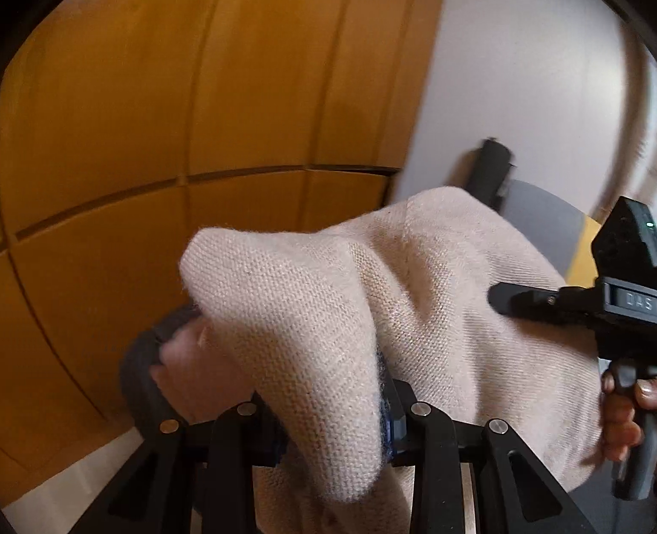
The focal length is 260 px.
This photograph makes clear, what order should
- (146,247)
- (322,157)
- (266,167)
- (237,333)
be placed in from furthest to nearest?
(322,157), (266,167), (146,247), (237,333)

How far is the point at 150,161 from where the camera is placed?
15.96 inches

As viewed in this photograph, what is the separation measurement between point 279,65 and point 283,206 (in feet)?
1.364

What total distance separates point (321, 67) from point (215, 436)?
2.707 feet

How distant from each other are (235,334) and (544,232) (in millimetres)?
1126

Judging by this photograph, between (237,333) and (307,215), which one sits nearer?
(237,333)

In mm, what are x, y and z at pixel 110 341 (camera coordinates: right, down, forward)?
(-523, 163, 446)

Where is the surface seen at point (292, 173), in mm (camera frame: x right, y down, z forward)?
(-106, -275, 733)

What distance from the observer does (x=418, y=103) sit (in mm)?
1093

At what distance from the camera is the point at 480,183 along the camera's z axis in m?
0.967

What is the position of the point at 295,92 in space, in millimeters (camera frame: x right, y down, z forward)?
(-88, -471, 587)

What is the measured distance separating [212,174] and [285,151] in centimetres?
22.5

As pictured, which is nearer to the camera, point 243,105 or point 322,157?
point 243,105

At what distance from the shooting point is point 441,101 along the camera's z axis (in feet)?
3.499

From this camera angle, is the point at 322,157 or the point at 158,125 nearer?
the point at 158,125

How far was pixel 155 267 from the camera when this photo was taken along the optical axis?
509 mm

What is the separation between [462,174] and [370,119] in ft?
1.886

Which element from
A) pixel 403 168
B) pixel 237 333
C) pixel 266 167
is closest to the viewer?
pixel 237 333

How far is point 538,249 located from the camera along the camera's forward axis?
779mm

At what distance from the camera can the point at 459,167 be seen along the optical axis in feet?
3.719

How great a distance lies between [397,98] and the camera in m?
0.941

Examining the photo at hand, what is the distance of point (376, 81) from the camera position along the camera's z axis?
79.0 cm

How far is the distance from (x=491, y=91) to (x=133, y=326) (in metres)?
1.659
